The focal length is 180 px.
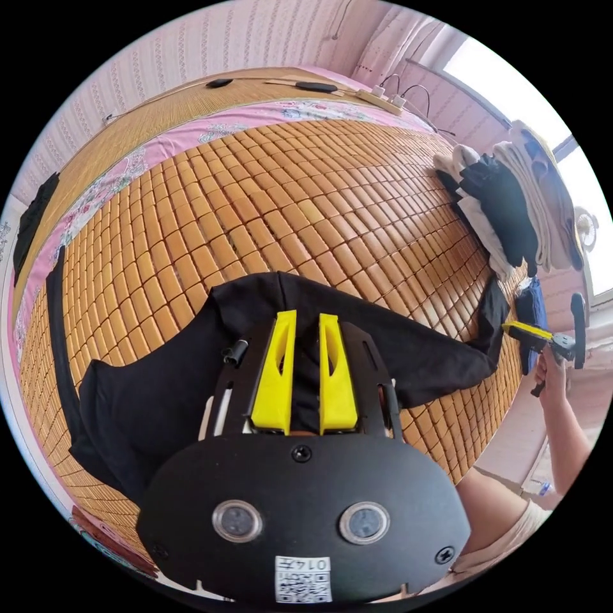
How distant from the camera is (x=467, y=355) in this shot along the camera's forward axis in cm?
20.8

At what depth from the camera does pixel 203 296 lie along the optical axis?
0.559 ft

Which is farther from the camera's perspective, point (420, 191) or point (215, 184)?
point (420, 191)

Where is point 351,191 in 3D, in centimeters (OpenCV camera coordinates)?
(6.6, -18.4, 23.2)

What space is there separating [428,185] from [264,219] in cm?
37.0

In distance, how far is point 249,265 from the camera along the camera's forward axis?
18.5cm

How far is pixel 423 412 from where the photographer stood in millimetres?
191

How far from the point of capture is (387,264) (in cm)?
21.8

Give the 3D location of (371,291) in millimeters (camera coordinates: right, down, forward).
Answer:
(75, -26, 205)

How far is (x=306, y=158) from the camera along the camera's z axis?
0.233m

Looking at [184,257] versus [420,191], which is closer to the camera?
[184,257]

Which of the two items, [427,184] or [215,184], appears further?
[427,184]

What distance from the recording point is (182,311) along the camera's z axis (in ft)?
0.537

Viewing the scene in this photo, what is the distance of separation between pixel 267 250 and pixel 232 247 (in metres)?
0.041

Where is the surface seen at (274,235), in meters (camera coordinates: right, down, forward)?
(-0.040, -0.091, 0.198)

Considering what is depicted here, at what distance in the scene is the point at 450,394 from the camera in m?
0.203

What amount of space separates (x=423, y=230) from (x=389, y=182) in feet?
0.356

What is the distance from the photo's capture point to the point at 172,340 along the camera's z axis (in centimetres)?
15.5

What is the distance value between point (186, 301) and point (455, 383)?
366mm

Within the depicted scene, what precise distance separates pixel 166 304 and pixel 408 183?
1.467 ft

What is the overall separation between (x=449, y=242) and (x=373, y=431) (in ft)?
1.184
